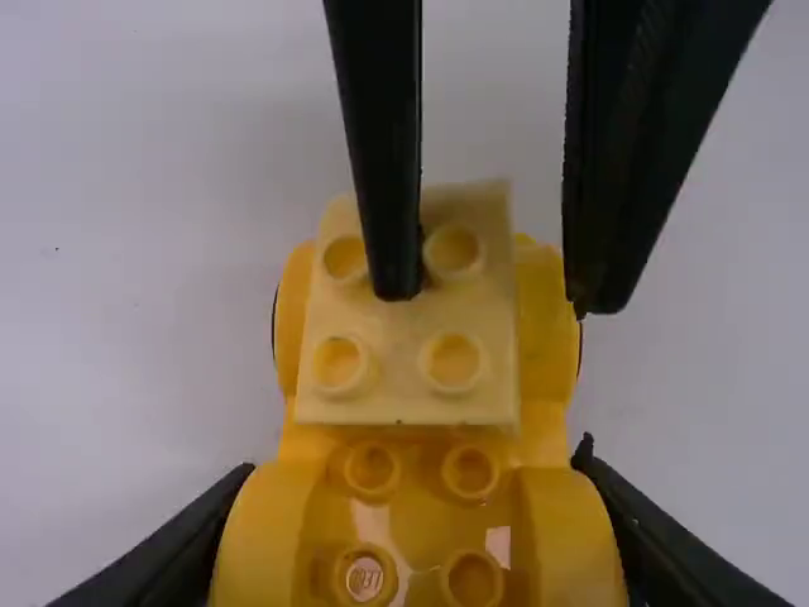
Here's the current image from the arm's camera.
Is the pale block at 487,318 leftward or rightward of the gripper? -> right
Estimate depth: the taxi at 424,457. [cm] Number only. -> 8
Depth estimate for the pale block at 487,318, please. [cm] Number only. -> 7
